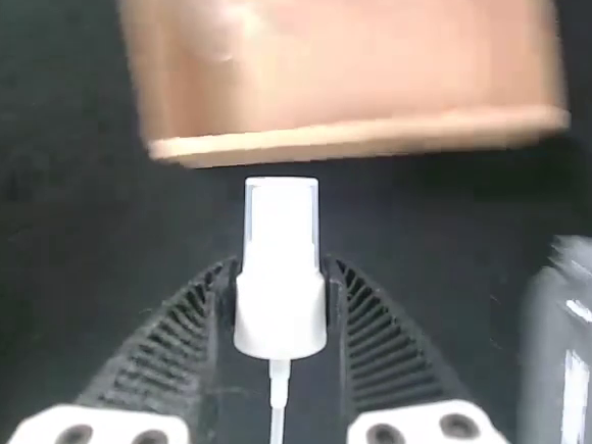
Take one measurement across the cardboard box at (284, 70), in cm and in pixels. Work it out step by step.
Physical span ~ 21.0 cm
Endpoints: (130, 70), (562, 70)
Apparent span = 562 - 130 = 432 px
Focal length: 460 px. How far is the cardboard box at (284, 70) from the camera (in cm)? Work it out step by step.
Depth = focal length * physical span / apparent span = 460 * 21.0 / 432 = 22.4 cm
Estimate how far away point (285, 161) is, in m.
0.227
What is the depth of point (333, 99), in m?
0.225
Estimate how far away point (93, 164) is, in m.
0.228
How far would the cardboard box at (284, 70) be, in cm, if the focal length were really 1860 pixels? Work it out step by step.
Depth = focal length * physical span / apparent span = 1860 * 21.0 / 432 = 90.4 cm
